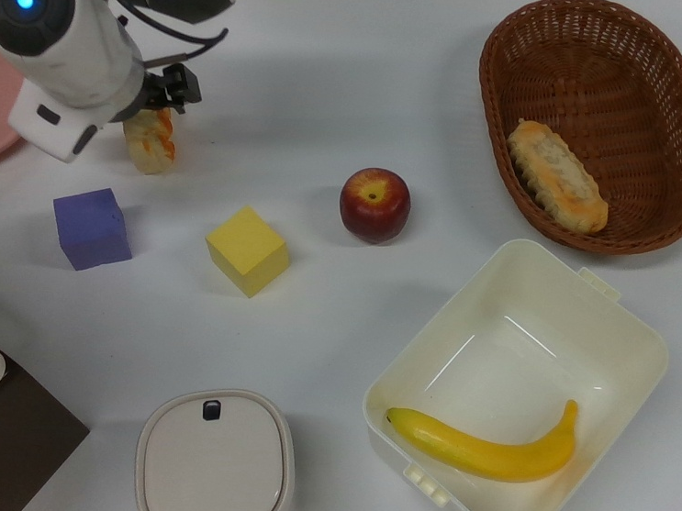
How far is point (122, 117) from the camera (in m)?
0.795
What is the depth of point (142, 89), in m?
0.781
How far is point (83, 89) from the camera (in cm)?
66.2
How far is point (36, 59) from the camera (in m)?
0.590
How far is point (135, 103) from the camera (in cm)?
77.9
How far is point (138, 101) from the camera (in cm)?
78.3
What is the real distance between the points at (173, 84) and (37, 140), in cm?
15.8
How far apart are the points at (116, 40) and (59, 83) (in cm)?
5.6
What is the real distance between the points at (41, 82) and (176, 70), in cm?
20.5
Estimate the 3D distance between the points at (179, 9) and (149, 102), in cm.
21.2
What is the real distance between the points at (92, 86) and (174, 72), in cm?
16.4
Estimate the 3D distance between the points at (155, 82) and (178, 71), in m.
0.026
